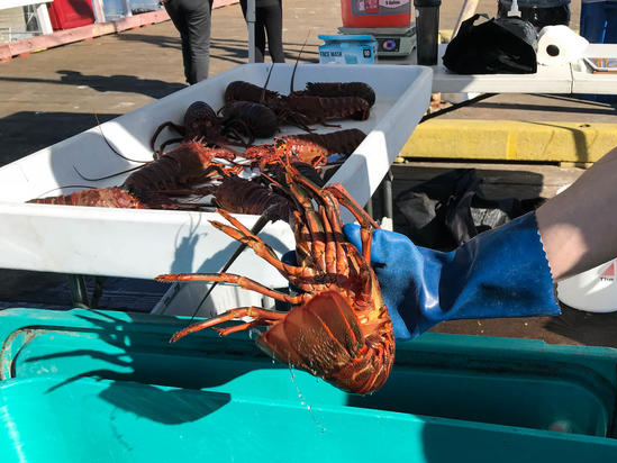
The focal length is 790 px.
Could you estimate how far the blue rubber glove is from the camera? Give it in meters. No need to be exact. It's 1.02 metres away.
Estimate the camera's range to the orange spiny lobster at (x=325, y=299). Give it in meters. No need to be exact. Roughly 0.93 metres.
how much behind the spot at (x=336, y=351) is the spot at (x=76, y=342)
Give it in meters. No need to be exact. Around 0.22 metres, I think.
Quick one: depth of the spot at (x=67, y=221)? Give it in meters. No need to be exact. 1.12 metres from the camera.
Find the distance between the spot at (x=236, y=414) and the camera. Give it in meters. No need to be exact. Estimated at 1.06 metres.
